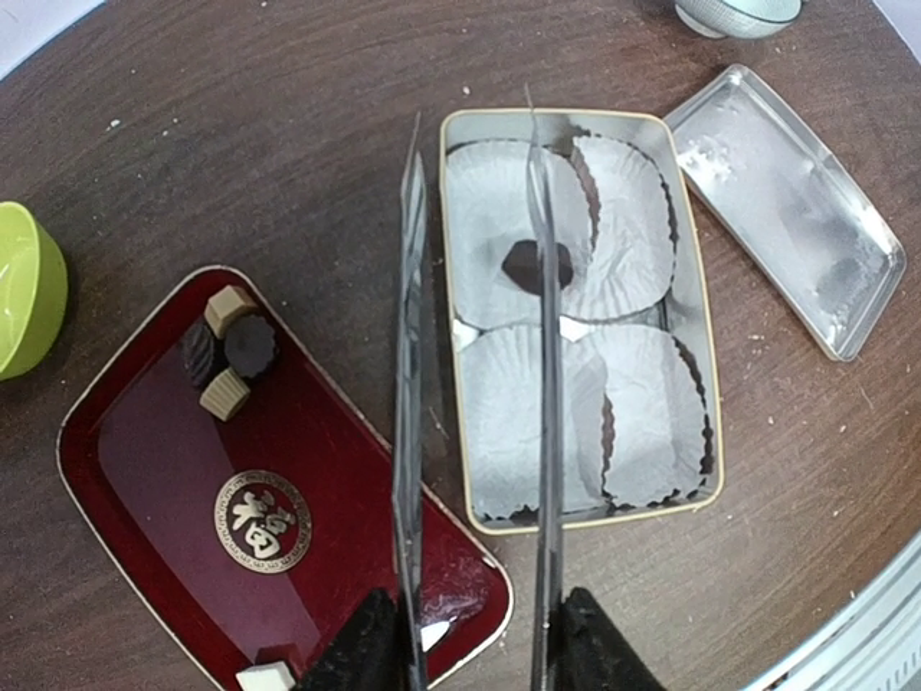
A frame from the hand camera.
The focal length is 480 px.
Operator: Tell me where the gold emblem is, measured from the fingertips: x, y, z in metres, camera axes x right, y down, z forward.
Robot: (-0.110, 0.034, 0.133)
